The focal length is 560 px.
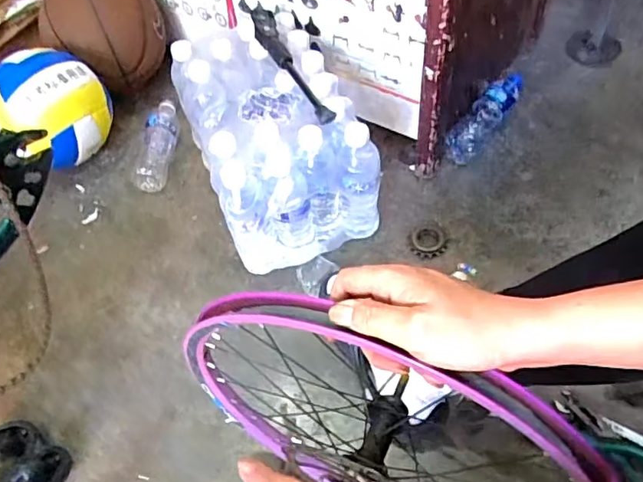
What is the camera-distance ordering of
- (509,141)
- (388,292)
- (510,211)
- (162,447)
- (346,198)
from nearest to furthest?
(388,292) < (162,447) < (346,198) < (510,211) < (509,141)

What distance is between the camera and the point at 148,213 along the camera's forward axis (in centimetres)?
101.5

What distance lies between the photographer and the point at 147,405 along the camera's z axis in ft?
2.609

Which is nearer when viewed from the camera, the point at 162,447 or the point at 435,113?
the point at 162,447

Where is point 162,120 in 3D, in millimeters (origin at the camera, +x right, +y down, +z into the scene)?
(-309, -234, 1107)

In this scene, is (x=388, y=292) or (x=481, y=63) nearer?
(x=388, y=292)

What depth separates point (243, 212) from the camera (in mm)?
798

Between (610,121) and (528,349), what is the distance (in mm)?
877

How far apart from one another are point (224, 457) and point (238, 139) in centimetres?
44.0

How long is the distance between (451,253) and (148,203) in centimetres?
54.8

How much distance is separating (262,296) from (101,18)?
2.764 feet

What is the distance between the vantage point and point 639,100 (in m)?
1.079

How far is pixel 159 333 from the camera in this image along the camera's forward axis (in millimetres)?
848

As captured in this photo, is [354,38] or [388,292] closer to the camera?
[388,292]

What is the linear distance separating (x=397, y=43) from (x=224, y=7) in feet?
1.237

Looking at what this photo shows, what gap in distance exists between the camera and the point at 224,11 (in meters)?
1.092

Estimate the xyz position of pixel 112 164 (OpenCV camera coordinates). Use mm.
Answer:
(-400, -145, 1081)

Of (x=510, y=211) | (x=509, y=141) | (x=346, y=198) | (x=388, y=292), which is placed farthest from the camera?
(x=509, y=141)

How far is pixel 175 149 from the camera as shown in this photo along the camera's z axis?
1.107 meters

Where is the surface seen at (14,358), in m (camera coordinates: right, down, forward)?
(-0.468, 0.180, 0.851)

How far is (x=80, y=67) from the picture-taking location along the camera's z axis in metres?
0.985

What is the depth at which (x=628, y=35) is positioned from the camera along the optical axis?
1.154 metres

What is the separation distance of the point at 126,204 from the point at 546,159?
770 millimetres
